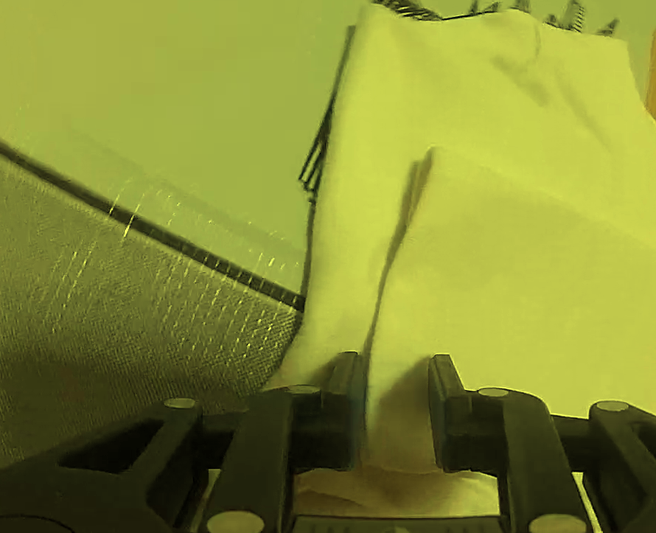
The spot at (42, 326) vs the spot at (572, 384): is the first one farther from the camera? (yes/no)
No.
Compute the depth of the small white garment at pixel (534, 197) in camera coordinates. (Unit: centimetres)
Roughly 19.6 centimeters from the viewpoint.
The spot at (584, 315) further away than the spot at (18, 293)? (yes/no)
Yes.
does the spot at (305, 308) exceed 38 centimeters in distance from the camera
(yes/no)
No.
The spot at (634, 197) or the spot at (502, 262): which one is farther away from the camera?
It's the spot at (634, 197).
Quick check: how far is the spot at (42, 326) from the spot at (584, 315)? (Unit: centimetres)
Roughly 19.4 centimeters in a straight line.
